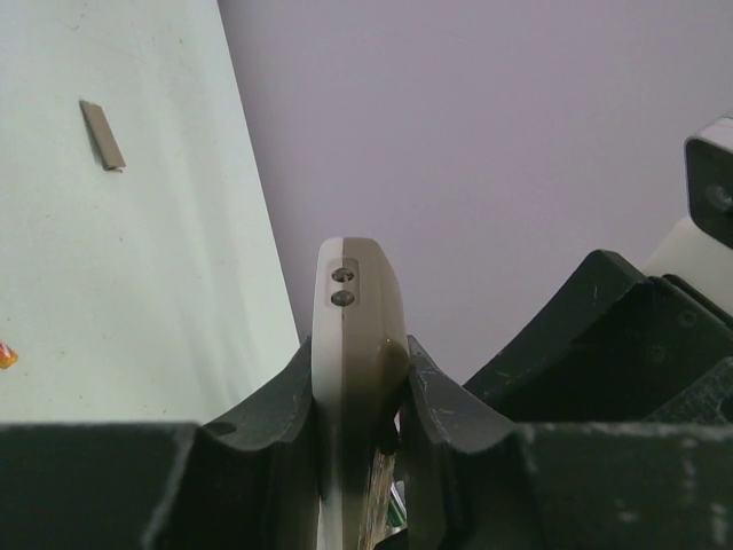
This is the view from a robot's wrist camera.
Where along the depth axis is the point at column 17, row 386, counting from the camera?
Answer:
10.4 in.
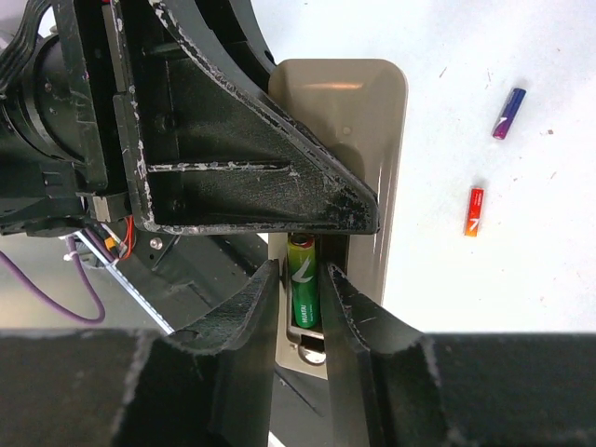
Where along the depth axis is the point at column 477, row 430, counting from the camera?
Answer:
1.1 in.
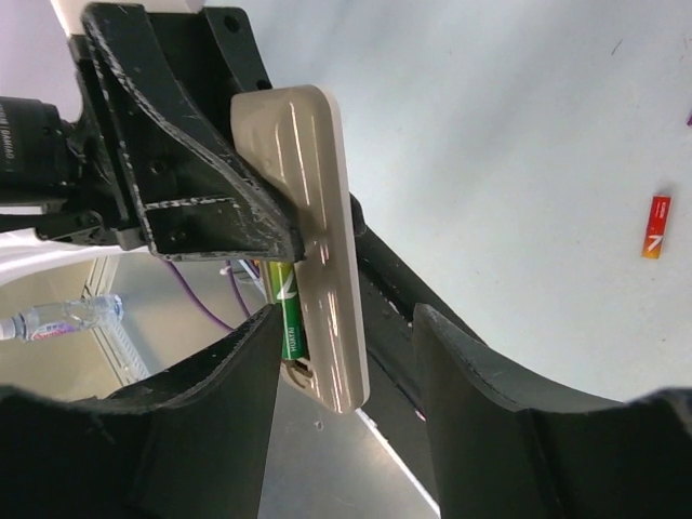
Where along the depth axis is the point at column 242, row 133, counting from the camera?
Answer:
5.8 in.
